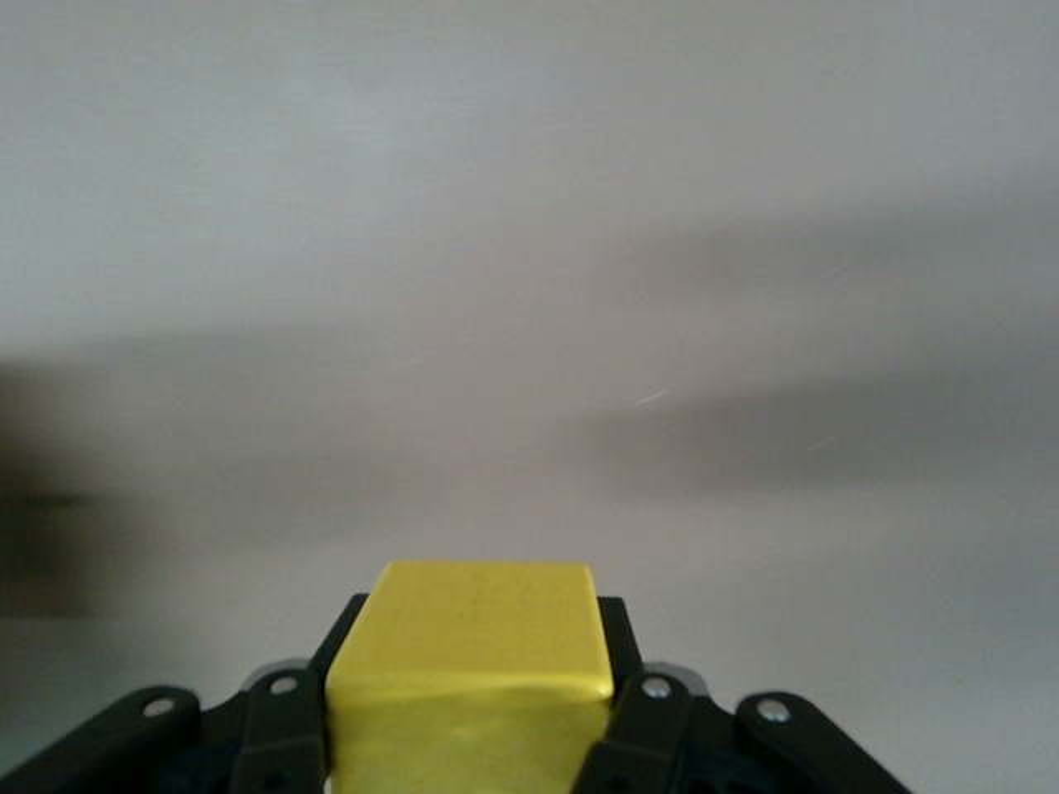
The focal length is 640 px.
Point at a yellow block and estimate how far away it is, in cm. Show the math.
Location: (469, 679)
Endpoints: (328, 677), (611, 677)
Size in pixels = 611 - 328 = 283 px
Physical size ≈ 4.9 cm
Depth = focal length · physical size / size in pixels = 640 · 4.9 / 283 = 11.1 cm
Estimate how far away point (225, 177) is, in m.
0.327
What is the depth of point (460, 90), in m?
0.300
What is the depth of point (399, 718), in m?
0.110
